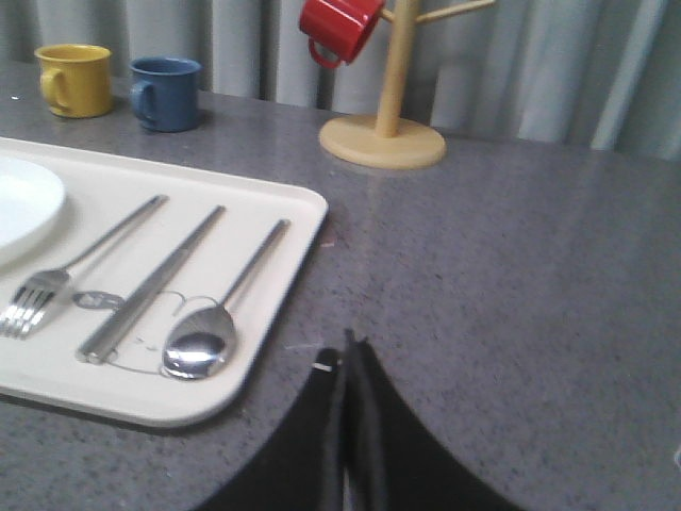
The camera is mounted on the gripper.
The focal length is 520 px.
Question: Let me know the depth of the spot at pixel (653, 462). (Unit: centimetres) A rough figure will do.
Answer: 26 centimetres from the camera.

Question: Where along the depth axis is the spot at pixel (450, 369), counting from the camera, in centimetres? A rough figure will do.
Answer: That's 31 centimetres.

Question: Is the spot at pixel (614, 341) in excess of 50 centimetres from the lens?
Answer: No.

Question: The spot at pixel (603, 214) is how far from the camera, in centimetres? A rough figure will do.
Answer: It's 50 centimetres away.

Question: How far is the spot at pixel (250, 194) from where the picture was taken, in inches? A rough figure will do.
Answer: The spot at pixel (250, 194) sits about 19 inches away.

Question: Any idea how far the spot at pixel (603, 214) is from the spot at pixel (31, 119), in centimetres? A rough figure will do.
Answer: Just about 60 centimetres.

